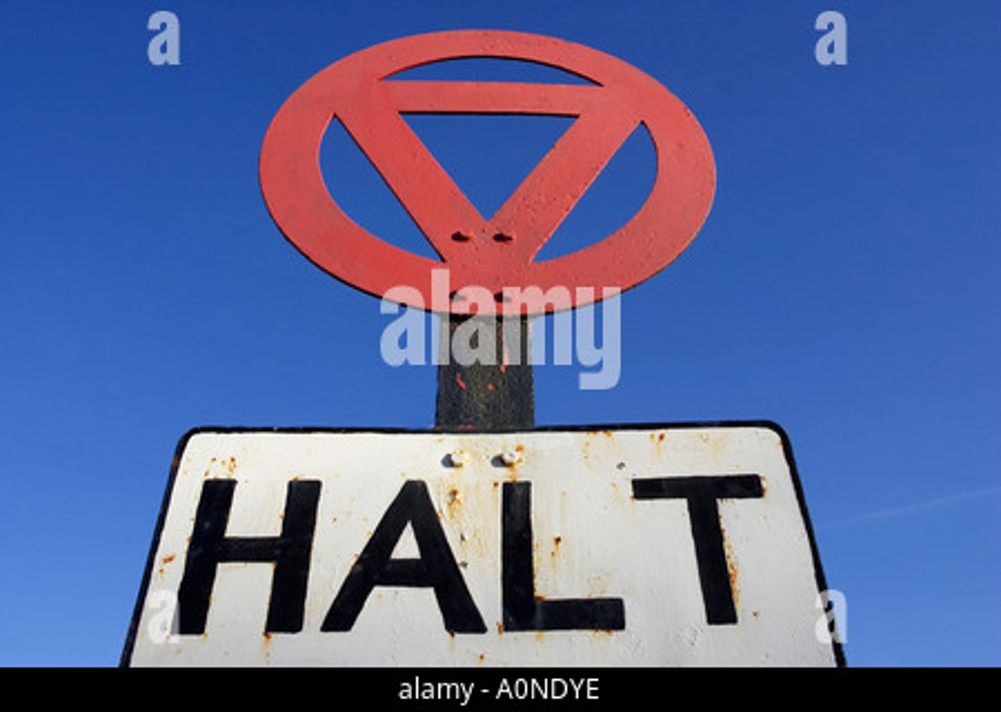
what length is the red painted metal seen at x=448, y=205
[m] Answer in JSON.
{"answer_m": 0.5}
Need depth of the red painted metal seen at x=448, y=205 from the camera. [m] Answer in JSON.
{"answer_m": 1.3}
